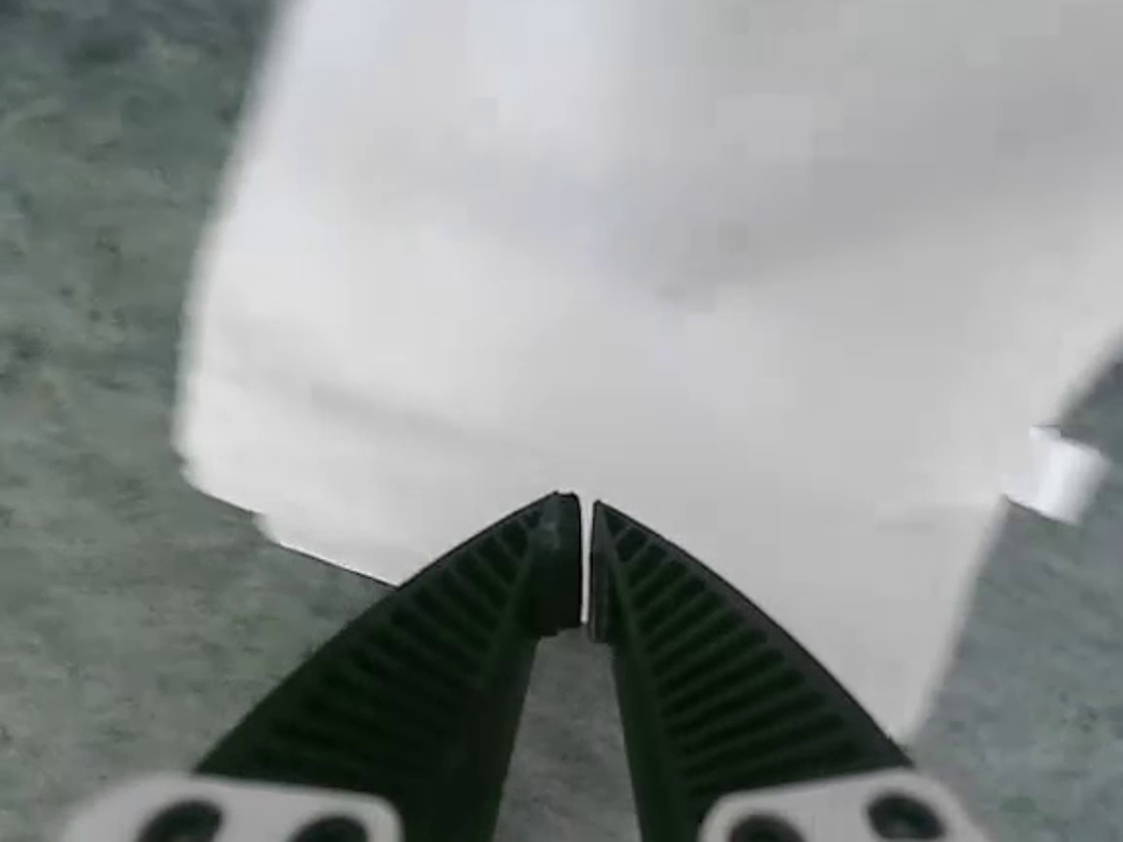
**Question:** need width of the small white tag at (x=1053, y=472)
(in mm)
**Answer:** About 16 millimeters.

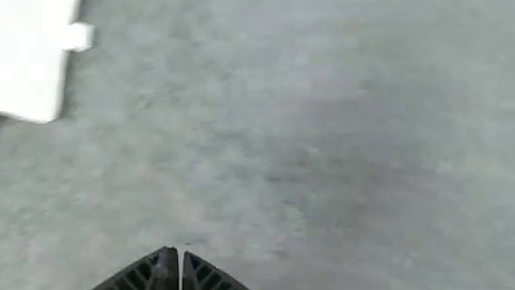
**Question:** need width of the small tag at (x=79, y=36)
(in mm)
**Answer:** About 19 millimeters.

